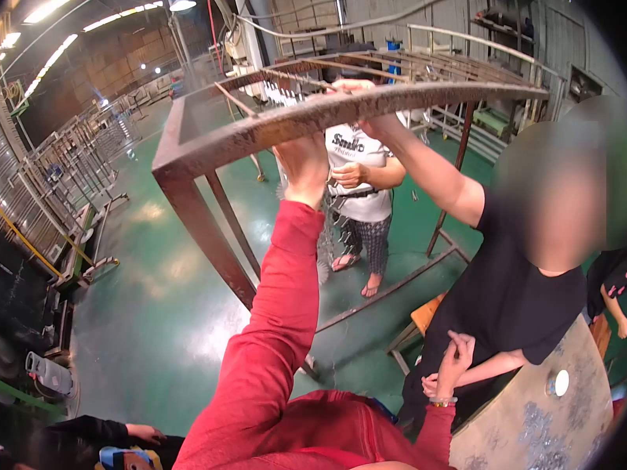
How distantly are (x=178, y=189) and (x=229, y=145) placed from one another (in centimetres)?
6.5

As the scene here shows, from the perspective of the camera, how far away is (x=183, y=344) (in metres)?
1.46

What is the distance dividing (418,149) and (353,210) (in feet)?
2.32

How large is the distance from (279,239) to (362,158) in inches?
26.79

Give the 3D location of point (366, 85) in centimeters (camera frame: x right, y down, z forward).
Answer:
(7.8, -20.9, 28.5)

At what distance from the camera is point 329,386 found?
1.24 meters

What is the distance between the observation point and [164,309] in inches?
63.66

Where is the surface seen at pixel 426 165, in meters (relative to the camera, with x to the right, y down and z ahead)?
(0.195, -0.119, 0.369)

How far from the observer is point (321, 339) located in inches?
56.97

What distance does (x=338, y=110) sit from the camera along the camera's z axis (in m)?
0.22

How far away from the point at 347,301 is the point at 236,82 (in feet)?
4.73

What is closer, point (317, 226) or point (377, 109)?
point (377, 109)

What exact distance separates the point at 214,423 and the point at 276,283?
197 millimetres

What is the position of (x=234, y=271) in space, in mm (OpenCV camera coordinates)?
(-107, 50, 313)

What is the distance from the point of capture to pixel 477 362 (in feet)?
1.67

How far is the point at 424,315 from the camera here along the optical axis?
0.86 metres

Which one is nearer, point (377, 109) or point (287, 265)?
point (377, 109)

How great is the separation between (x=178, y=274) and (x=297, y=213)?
1.93 meters

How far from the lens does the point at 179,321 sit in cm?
156.8

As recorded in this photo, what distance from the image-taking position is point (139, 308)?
1602 millimetres
